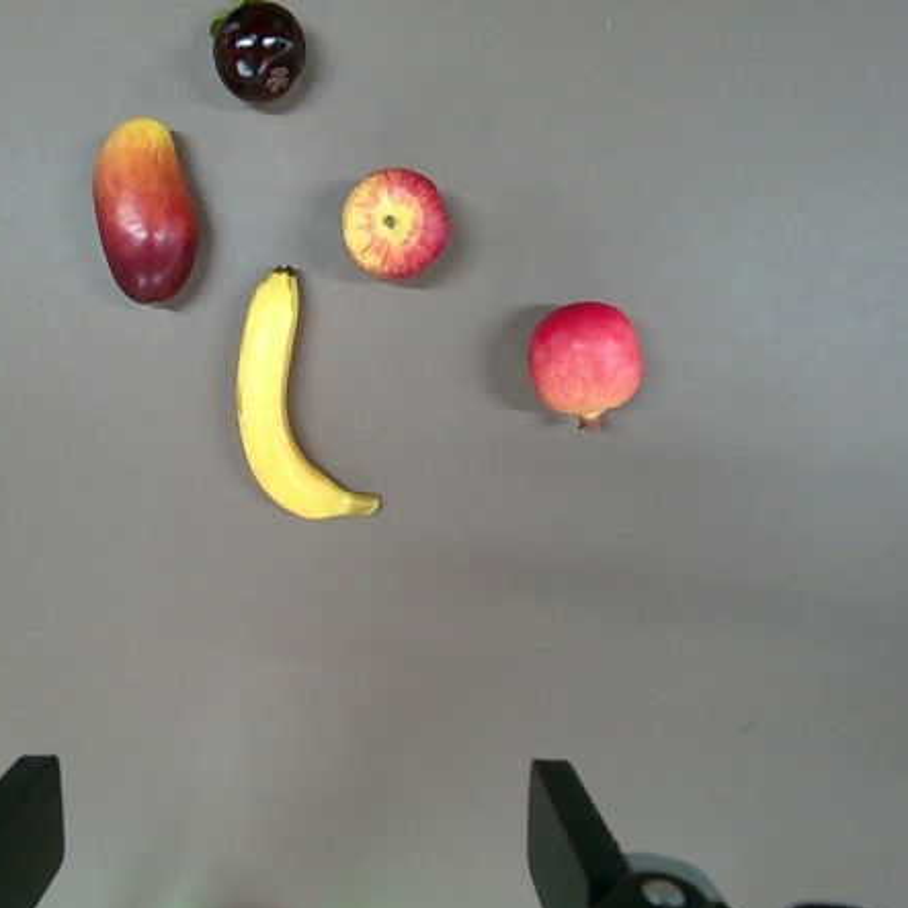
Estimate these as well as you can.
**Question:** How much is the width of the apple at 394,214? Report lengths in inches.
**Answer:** approx. 2.6 in

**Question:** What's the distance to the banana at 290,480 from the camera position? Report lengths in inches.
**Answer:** approx. 23.0 in

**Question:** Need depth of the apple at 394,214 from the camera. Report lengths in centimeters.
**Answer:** approx. 51.1 cm

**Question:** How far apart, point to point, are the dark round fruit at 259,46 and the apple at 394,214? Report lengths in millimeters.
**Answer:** approx. 137 mm

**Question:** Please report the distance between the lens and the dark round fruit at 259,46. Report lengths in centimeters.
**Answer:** approx. 50.3 cm

